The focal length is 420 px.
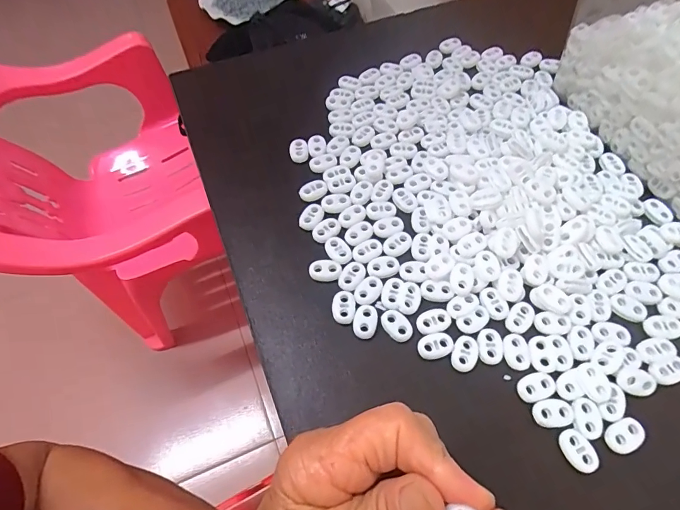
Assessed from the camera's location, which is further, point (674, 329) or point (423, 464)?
point (674, 329)

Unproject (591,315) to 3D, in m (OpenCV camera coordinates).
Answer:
(0.162, 0.039, 0.268)

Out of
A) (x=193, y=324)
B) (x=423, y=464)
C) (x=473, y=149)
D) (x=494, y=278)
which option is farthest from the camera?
(x=193, y=324)

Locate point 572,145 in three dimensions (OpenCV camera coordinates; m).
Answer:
(0.185, -0.087, 0.331)

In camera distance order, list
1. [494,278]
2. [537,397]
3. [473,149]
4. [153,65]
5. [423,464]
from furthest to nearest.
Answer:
[153,65] > [473,149] > [494,278] > [537,397] > [423,464]

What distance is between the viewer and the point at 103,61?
0.822 meters

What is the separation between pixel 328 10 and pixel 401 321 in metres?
0.696

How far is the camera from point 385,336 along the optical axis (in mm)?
267

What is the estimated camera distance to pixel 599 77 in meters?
0.325

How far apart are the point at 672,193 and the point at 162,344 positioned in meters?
1.053

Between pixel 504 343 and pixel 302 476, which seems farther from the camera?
pixel 504 343

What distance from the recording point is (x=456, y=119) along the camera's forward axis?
0.355m

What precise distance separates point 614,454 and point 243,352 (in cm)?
92.4

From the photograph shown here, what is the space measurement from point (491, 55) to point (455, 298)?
0.262 meters

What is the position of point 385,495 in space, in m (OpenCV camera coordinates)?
(0.018, 0.095, 0.164)

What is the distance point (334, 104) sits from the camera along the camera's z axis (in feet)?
1.207

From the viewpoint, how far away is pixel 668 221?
302 millimetres

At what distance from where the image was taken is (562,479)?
0.747 feet

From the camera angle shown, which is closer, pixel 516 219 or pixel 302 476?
pixel 302 476

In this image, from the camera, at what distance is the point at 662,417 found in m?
0.240

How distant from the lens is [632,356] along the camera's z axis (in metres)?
0.254

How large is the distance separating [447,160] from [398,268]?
0.103 meters

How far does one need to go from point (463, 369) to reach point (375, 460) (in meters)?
0.112
